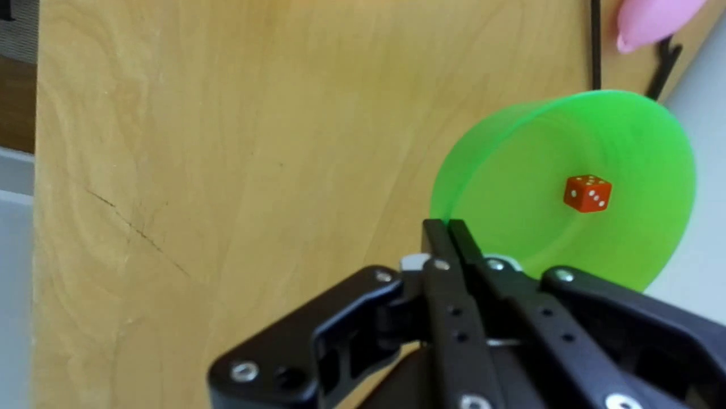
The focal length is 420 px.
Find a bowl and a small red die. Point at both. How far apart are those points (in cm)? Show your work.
Bowl: at (522, 187), depth ≈ 21.8 cm
Small red die: at (587, 194), depth ≈ 20.8 cm
Difference in the image plane ≈ 2.9 cm
Depth difference = 21.8 − 20.8 = 1.0 cm
Distance = √(difference in the image plane² + depth difference²) = √(2.9² + 1.0²) = 3.1 cm
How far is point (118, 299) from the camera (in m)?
0.366
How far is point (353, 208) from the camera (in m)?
0.365
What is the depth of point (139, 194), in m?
0.325
